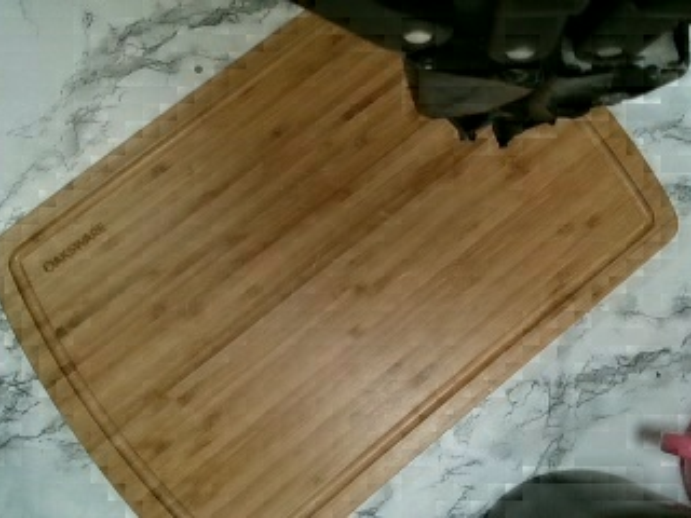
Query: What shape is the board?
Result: Rectangular with slightly curved ends
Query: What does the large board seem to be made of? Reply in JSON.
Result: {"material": "wood or bamboo"}
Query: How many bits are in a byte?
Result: Eight
Query: I'd like the distance from the camera to the bamboo cutting board near <333, 281>. (in cm) Answer in JSON.
Result: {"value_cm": 45.7}
Query: How far off is point <437, 471> from the bamboo cutting board near <333, 281>? (in cm) Answer in JSON.
Result: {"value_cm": 14.6}
Query: Checking: how far is point <437, 471> from my camera right now? (in cm) Answer in JSON.
Result: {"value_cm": 44.9}
Query: Give the depth of point <251, 275> relative to the camera. (in cm) Answer in JSON.
Result: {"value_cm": 46.0}
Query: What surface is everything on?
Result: A white marble-patterned surface
